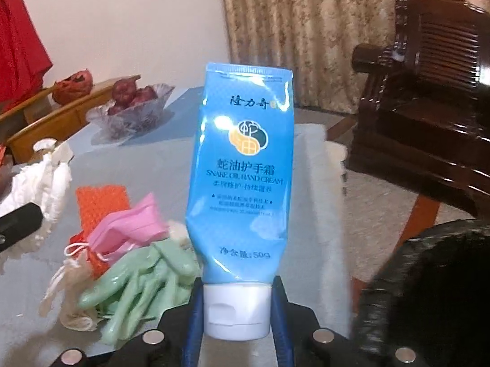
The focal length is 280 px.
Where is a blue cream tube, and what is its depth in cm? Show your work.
Position in the image: (240, 182)
Edges: (188, 199), (289, 207)
Size in pixels = √((289 - 188)² + (207 - 199)²) = 101 px
True size ≈ 4.2 cm
Depth = focal length · true size / size in pixels = 280 · 4.2 / 101 = 11.6 cm
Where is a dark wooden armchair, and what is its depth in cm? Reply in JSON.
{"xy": [439, 111], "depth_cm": 98.3}
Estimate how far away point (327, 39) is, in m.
1.70
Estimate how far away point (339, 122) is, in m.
1.83
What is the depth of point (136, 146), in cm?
54.9
